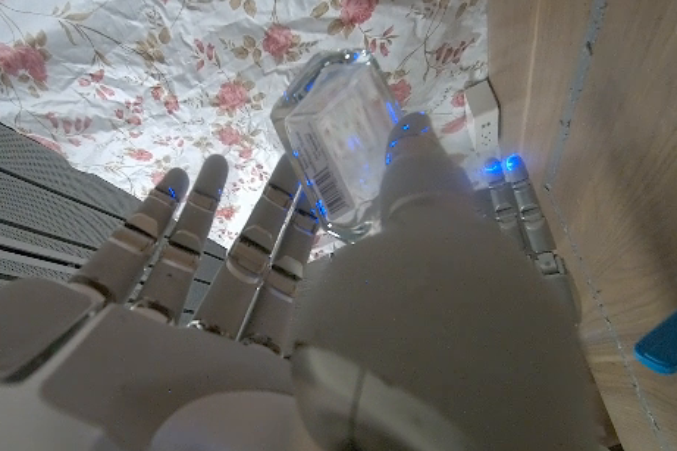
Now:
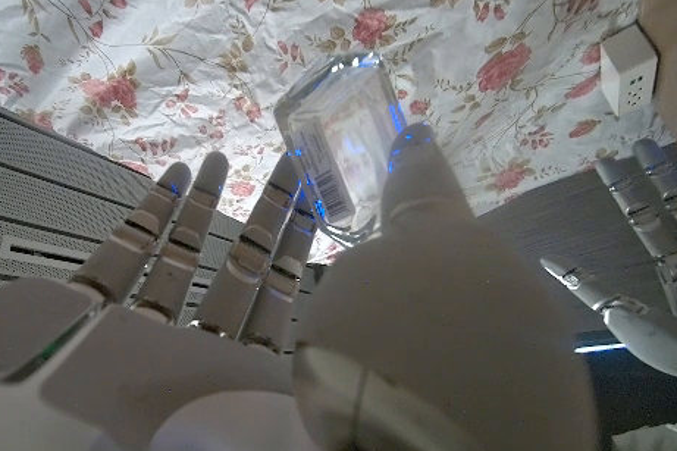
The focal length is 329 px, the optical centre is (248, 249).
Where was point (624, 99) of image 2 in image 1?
[479, 139]
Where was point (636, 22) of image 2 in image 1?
[487, 79]
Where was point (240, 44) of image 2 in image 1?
[156, 35]
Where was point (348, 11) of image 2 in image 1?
[259, 23]
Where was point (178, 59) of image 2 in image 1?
[92, 38]
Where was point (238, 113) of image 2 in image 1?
[156, 103]
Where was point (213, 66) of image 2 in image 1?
[129, 52]
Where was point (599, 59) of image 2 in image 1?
[464, 104]
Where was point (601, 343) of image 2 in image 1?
hidden
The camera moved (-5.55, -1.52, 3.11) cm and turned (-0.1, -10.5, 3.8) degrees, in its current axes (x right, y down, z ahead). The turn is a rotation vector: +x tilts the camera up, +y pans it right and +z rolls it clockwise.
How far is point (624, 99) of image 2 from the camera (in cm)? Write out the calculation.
In image 1: (479, 139)
Lens distortion: small, but non-square pixels can throw off triangulation
Depth ≈ 58.9 cm
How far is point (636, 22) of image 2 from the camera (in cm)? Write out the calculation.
In image 1: (487, 79)
Lens distortion: small, but non-square pixels can throw off triangulation
Depth ≈ 53.0 cm
